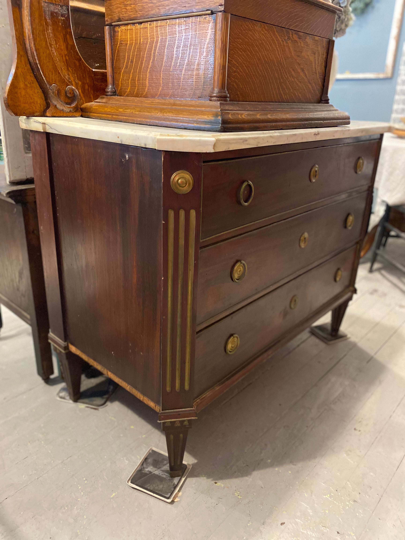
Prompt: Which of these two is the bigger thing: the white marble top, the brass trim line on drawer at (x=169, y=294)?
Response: The white marble top.

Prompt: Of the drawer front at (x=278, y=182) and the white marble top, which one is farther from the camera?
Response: The drawer front.

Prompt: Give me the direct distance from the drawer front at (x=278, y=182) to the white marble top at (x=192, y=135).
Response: About 1.5 feet.

